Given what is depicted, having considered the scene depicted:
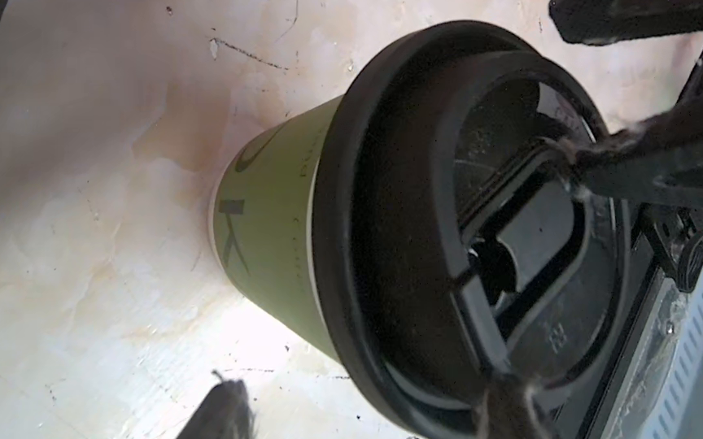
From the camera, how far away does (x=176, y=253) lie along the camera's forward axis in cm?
20.6

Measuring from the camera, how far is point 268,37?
0.221 meters

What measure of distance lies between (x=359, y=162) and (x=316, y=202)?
0.039ft

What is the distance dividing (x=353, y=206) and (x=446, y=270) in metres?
0.023

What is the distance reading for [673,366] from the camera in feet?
1.301

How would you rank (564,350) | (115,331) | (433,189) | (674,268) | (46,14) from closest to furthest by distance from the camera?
(433,189) → (564,350) → (46,14) → (115,331) → (674,268)

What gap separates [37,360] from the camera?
0.183 meters

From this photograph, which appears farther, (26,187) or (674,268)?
(674,268)

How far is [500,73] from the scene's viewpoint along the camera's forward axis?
0.112 metres

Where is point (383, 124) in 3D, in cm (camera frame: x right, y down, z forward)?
(0.7, -1.9, 11.2)

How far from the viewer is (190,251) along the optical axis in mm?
208

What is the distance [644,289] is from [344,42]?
0.893ft

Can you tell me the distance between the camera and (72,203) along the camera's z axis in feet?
0.606

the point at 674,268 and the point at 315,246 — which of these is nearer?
the point at 315,246

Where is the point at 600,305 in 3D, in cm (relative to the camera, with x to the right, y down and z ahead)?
(5.7, 1.7, 12.9)

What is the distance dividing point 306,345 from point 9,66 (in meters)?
0.145

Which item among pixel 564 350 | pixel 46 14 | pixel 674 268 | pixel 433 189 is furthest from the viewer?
pixel 674 268

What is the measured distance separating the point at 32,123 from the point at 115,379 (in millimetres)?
84

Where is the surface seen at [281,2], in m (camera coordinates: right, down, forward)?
(-0.030, -0.088, 0.224)

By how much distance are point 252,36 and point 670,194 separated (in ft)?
0.530

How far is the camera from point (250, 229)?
0.167m

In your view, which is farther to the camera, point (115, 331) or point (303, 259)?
point (115, 331)

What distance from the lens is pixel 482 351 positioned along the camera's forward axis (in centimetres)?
10.4
